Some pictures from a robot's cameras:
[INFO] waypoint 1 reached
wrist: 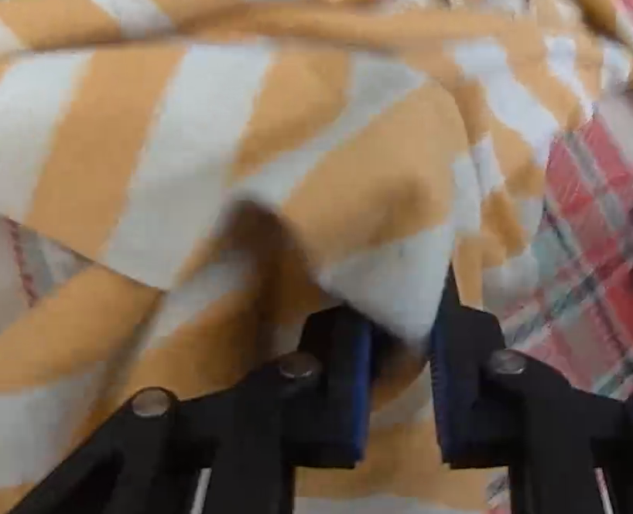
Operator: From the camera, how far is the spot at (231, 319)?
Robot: 129 mm
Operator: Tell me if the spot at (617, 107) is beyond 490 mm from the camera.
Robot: No
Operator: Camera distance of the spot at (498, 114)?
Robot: 187 mm
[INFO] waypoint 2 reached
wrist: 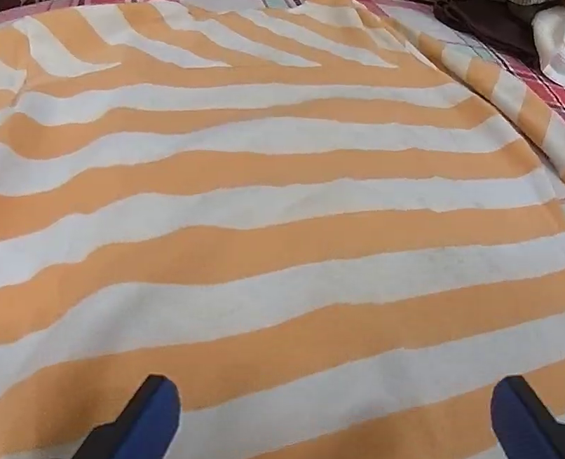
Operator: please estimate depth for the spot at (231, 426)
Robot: 130 mm
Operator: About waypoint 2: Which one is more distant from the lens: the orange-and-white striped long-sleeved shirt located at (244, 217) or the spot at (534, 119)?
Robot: The spot at (534, 119)
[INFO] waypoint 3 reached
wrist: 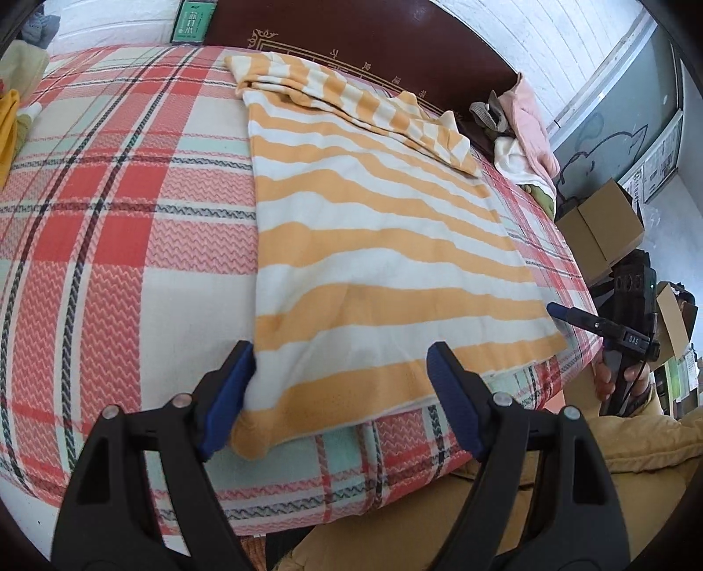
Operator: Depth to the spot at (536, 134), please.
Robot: 468 mm
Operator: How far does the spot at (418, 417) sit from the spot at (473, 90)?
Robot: 695 mm
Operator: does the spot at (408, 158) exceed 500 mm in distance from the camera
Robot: No
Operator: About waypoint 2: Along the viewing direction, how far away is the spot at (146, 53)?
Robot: 265 mm
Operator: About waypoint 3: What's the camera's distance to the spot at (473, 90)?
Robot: 482 mm
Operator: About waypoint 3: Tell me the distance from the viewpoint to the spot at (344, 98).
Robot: 288 mm
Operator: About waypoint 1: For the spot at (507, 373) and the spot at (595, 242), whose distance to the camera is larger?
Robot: The spot at (595, 242)
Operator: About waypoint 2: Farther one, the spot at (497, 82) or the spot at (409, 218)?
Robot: The spot at (497, 82)
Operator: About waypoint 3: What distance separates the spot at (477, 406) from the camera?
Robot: 69 mm
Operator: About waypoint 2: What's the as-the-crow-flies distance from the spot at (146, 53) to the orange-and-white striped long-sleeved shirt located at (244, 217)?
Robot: 155 mm
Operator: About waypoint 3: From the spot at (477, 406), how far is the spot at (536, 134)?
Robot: 713 mm
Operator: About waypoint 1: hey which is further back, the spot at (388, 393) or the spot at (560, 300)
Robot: The spot at (560, 300)
